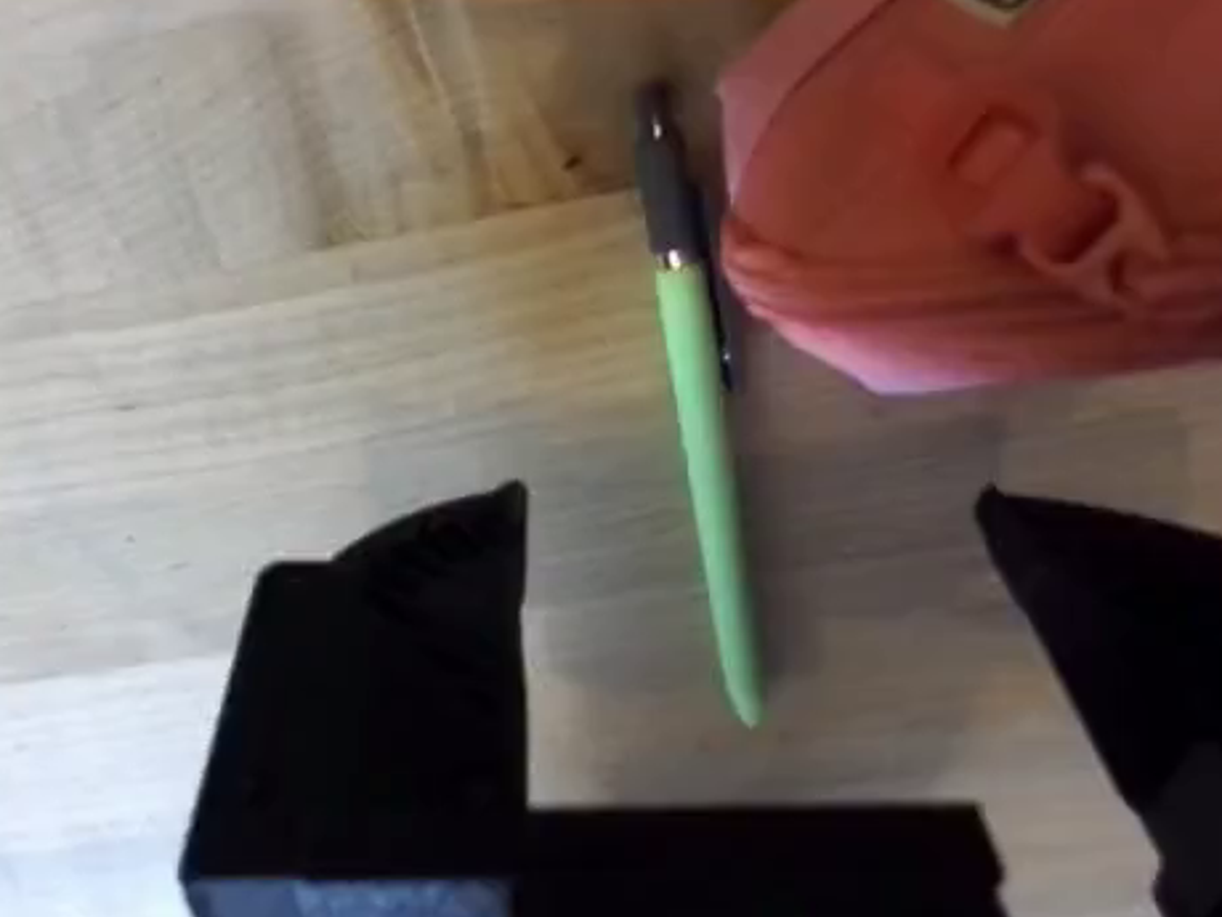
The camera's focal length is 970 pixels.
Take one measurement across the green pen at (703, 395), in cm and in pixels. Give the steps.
Physical size ≈ 14.8 cm
Endpoints: (653, 89), (758, 721)
Apparent size = sqrt((758 - 653)^2 + (721 - 89)^2) = 641 px
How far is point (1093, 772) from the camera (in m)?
0.247
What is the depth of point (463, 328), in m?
0.213
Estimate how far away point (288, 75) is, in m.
0.196
